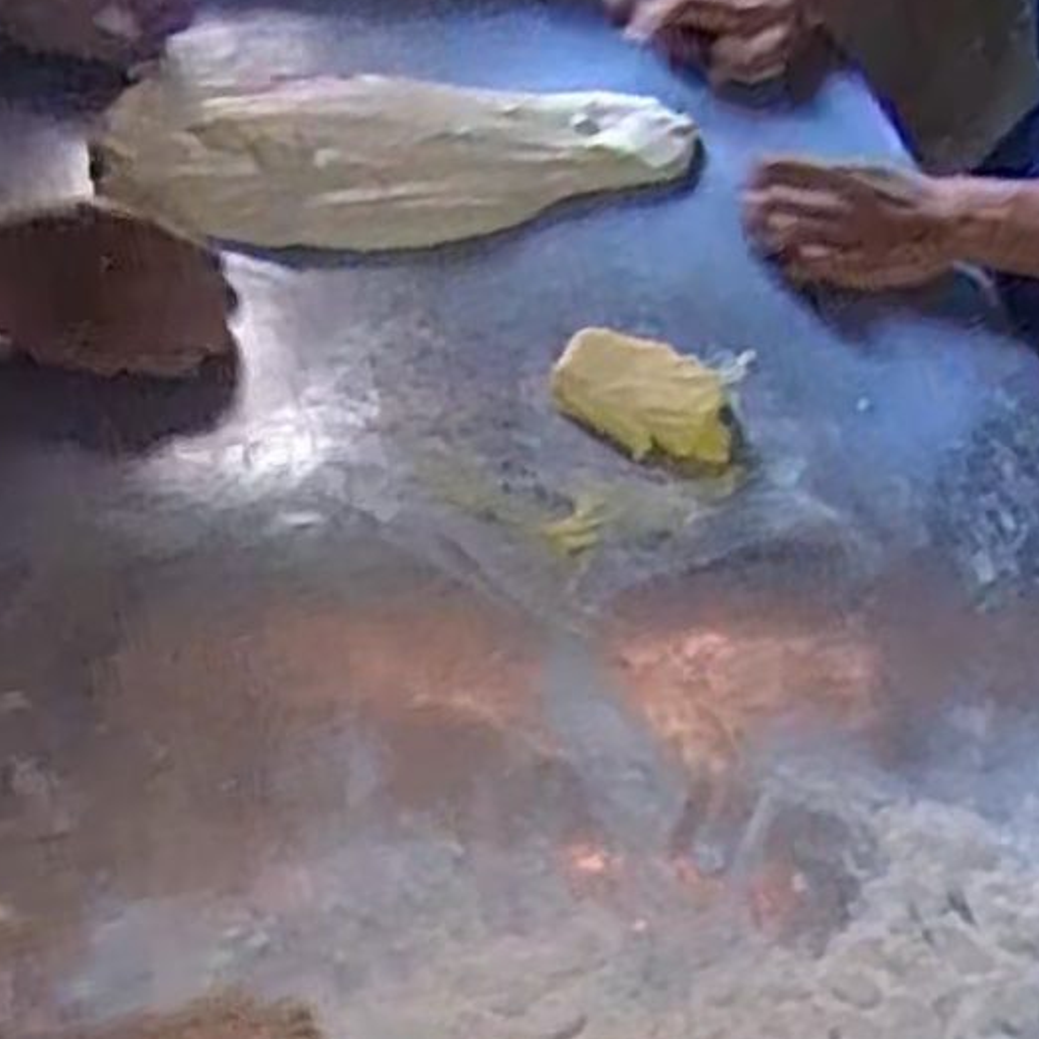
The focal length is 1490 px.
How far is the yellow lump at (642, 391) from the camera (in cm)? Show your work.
Edges: (549, 376), (734, 422)
Actual size ~ 10.2 cm
Size in the image = sqrt((734 - 549)**2 + (422 - 376)**2) = 191 px
Distance = focal length * actual size / size in the image = 1490 * 10.2 / 191 = 79.6 cm
